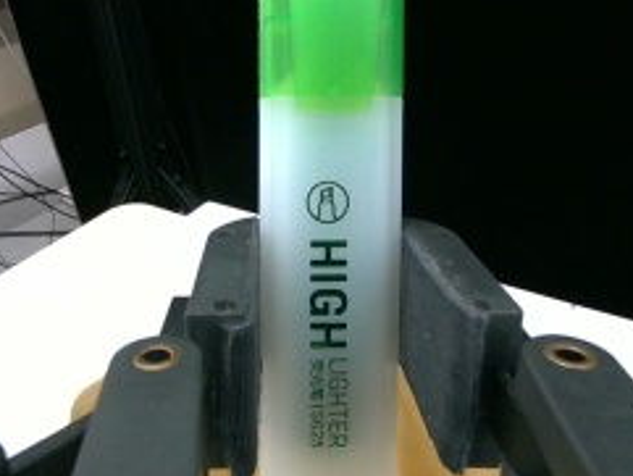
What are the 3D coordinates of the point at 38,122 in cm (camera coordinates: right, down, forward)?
(-79.5, -33.0, 156.8)

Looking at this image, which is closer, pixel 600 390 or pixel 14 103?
pixel 600 390

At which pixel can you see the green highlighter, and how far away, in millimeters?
[329,238], 90 millimeters

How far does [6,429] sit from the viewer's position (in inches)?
10.57

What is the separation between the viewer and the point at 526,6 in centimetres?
67.6

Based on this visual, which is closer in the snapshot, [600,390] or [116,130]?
[600,390]

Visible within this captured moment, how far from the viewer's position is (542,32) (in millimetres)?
681

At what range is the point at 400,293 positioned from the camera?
97 millimetres

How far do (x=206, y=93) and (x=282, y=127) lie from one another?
121.7 cm

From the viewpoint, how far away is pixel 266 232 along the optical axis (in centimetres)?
9.3

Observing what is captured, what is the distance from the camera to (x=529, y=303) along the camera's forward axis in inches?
12.64

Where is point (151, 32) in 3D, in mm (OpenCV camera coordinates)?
(-371, -458, 1240)

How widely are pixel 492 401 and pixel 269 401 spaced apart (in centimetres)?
3.7

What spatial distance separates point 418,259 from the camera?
0.09 metres

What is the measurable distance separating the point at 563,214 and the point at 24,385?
2.271 ft

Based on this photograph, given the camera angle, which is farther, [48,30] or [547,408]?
[48,30]

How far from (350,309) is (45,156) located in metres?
1.95

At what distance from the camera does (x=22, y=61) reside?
1487 millimetres
